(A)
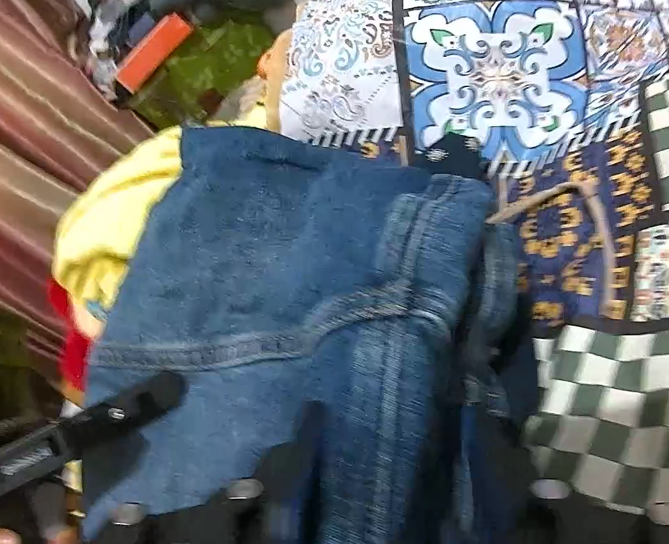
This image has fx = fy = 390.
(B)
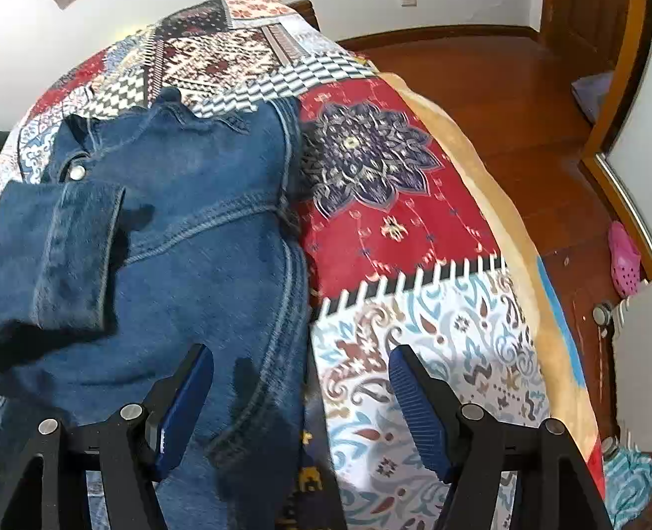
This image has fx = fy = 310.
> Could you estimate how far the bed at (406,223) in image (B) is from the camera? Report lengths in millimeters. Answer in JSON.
{"answer_mm": 166}
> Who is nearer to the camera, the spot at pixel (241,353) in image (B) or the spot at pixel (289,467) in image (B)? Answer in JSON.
{"answer": "spot at pixel (289,467) in image (B)"}
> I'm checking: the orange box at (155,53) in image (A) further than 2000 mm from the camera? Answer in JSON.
{"answer": false}
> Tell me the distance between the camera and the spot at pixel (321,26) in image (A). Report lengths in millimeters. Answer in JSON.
{"answer_mm": 265}
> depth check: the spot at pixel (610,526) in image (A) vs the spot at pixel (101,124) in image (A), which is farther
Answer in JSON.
{"answer": "spot at pixel (101,124) in image (A)"}
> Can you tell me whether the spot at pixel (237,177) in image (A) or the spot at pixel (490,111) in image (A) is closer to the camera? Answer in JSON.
{"answer": "spot at pixel (237,177) in image (A)"}
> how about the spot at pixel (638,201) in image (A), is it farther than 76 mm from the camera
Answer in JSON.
{"answer": true}
